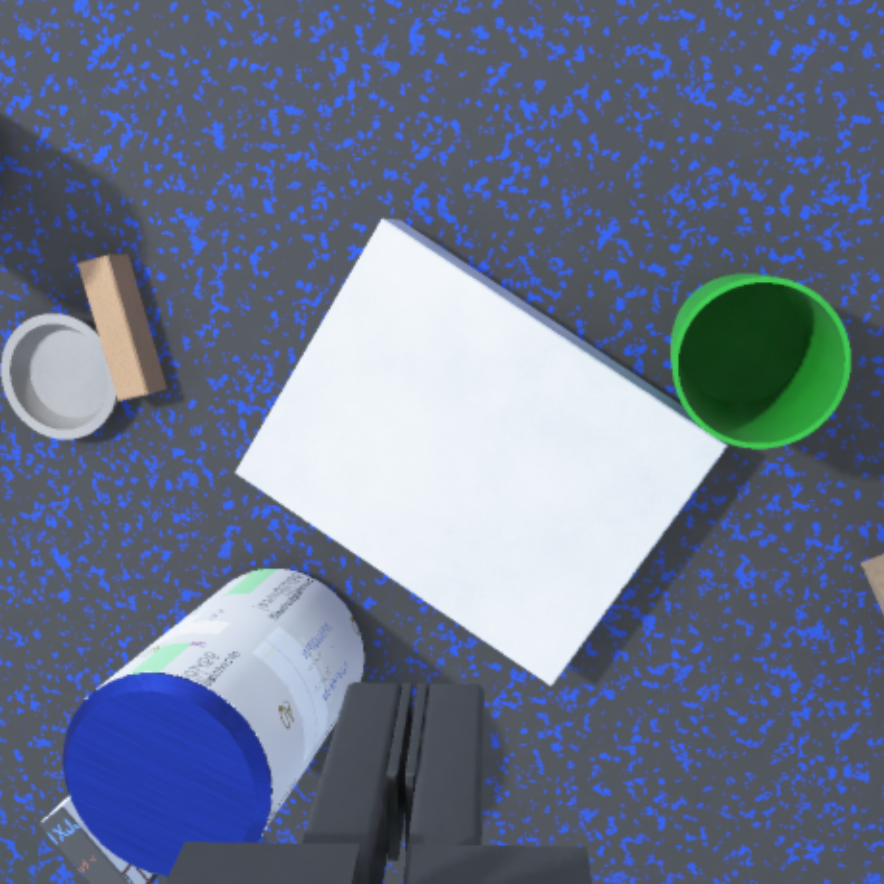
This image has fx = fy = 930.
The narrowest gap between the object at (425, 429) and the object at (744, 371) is 0.7 centimeters.
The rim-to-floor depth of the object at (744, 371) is 6.9 centimeters.
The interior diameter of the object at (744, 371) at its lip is 4.9 centimeters.
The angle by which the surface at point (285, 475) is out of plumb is 90 degrees.
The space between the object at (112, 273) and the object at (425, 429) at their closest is 5.0 centimeters.
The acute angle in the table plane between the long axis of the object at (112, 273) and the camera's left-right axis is 76 degrees.
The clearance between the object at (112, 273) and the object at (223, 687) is 8.6 centimeters.
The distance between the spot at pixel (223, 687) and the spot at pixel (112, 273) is 17.5 centimeters.
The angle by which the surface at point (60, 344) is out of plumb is 90 degrees.
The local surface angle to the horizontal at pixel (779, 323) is 0 degrees.
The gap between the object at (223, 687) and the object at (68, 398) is 8.6 centimeters.
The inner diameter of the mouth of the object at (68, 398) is 4.5 centimeters.
